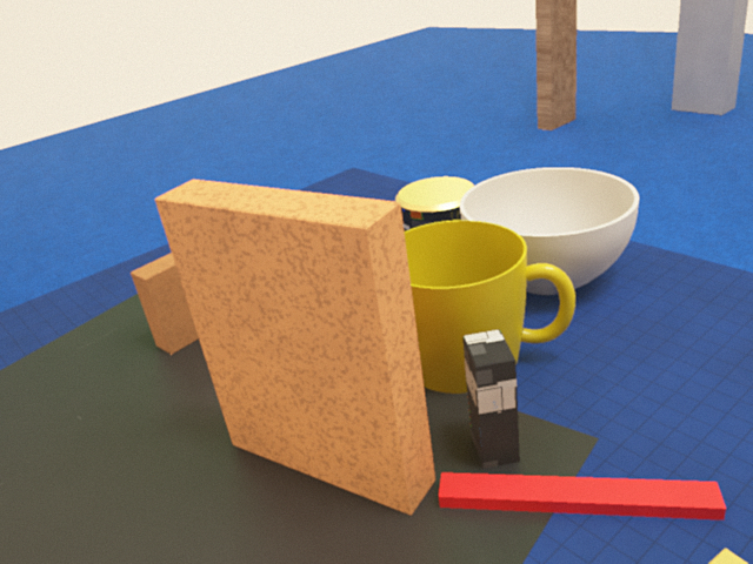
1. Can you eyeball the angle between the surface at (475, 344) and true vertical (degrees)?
89°
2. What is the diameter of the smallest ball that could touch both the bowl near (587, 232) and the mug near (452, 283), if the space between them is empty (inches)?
0.6 inches
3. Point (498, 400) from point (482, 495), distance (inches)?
2.0 inches
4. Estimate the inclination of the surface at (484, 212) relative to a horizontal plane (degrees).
75°
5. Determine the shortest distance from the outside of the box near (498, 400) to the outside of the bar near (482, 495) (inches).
0.5 inches
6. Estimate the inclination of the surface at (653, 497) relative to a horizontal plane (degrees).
0°
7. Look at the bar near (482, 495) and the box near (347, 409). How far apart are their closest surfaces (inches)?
0.2 inches
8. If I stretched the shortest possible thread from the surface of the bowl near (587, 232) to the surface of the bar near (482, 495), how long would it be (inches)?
6.9 inches
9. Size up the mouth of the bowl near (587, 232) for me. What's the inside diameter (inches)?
5.2 inches
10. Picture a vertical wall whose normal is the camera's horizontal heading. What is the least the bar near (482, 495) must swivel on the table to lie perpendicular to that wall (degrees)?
76°
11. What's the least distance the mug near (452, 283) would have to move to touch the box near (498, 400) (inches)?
1.3 inches
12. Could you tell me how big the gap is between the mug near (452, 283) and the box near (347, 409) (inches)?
2.5 inches
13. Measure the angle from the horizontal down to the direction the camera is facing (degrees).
29°
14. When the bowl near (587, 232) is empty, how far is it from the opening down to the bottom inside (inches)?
2.8 inches
